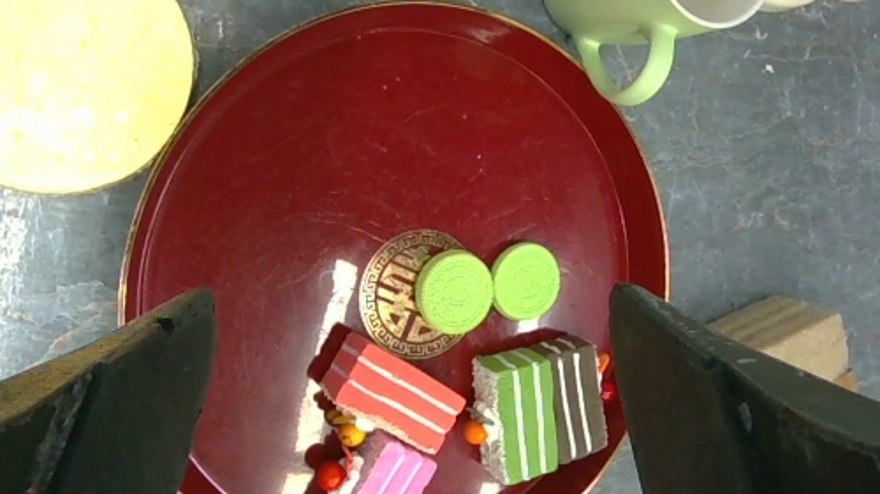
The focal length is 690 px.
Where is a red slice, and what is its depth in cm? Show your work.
Position in the image: (396, 392)
Edge pixels: (333, 361), (450, 430)
Span in pixels = sqrt((450 - 333)^2 + (430 - 361)^2) = 136 px
Physical span ≈ 7.0 cm
Distance from the camera = focal length * physical span / span in pixels = 690 * 7.0 / 136 = 35.5 cm
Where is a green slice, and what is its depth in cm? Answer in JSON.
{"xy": [541, 408], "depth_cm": 37.3}
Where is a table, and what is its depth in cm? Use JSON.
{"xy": [831, 176], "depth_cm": 50.7}
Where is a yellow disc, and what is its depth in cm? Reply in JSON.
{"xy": [36, 53], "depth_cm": 26.0}
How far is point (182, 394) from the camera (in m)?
0.130
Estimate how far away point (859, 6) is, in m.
0.510
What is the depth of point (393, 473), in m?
0.340
